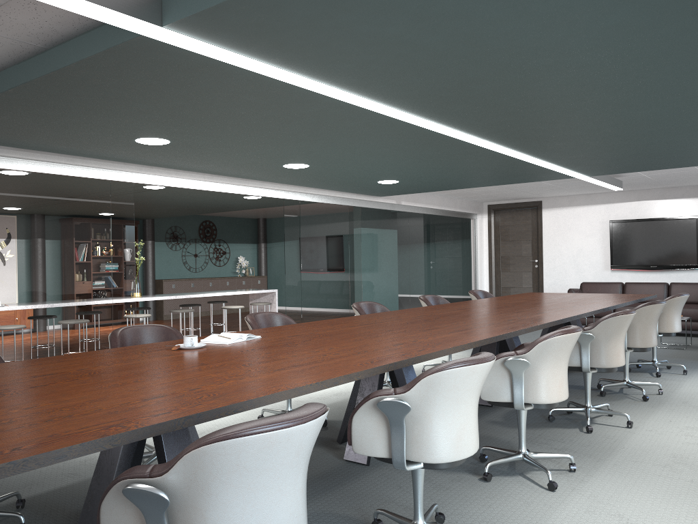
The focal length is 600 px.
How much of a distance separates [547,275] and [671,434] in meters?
7.18

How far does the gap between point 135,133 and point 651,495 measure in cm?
380

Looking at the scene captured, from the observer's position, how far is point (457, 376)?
2045mm

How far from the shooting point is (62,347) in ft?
16.6

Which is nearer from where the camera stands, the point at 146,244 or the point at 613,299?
the point at 613,299

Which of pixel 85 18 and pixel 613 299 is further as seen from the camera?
pixel 613 299

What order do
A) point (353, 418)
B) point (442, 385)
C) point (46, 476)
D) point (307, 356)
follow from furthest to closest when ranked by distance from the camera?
point (46, 476)
point (307, 356)
point (353, 418)
point (442, 385)

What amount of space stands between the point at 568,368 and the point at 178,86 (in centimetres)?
297

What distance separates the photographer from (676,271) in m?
9.49

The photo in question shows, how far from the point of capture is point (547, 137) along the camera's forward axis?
4642 mm

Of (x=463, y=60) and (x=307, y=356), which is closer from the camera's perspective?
(x=307, y=356)

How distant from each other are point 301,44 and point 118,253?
141 inches

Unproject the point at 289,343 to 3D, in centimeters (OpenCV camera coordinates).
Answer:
(-29, 40, 297)

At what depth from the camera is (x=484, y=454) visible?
3289 mm

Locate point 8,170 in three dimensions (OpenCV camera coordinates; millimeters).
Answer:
(-2678, -721, 4754)

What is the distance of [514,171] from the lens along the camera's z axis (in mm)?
6402

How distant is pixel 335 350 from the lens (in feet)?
8.89

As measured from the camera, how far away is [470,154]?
5.33m

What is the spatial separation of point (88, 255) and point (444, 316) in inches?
124

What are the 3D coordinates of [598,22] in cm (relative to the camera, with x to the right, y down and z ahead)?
(99, -95, 240)

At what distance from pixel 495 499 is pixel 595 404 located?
214cm

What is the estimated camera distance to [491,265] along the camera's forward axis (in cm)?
1135

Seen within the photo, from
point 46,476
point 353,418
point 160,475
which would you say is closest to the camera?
point 160,475
